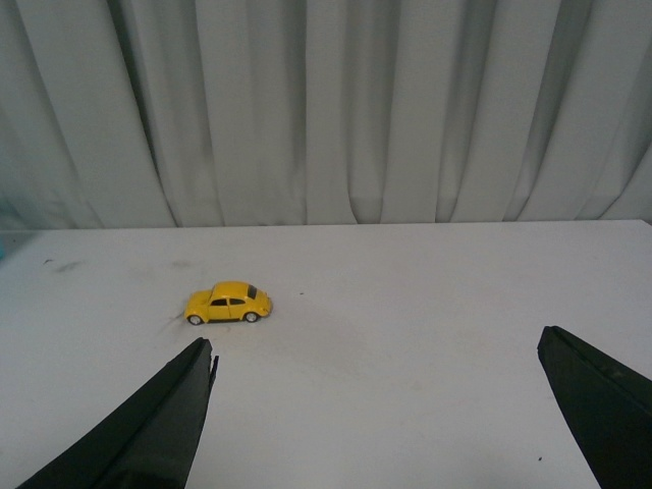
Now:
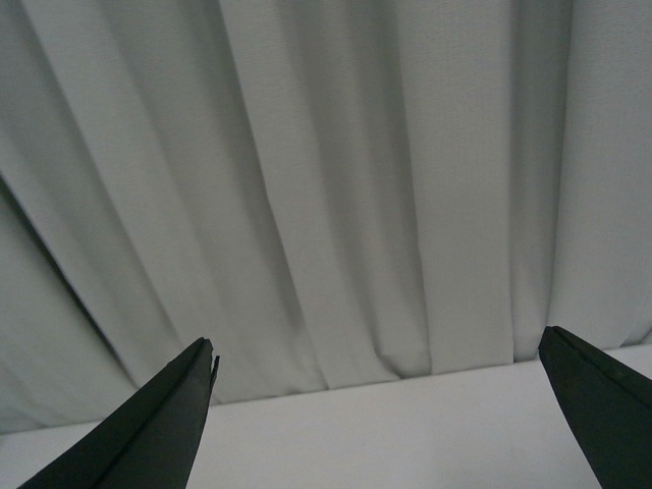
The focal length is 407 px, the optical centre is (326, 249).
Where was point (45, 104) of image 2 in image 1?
out of view
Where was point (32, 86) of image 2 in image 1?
out of view
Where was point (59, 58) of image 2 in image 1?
out of view
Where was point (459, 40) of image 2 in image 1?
out of view
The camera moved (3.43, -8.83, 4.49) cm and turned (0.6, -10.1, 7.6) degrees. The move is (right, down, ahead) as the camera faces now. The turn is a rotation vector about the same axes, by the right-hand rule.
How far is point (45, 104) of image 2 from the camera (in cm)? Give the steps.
Same point in image 1: out of view, so can't triangulate
Depth ≈ 32.8 cm
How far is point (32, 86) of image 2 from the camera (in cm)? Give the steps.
Same point in image 1: out of view, so can't triangulate
Depth ≈ 31.7 cm
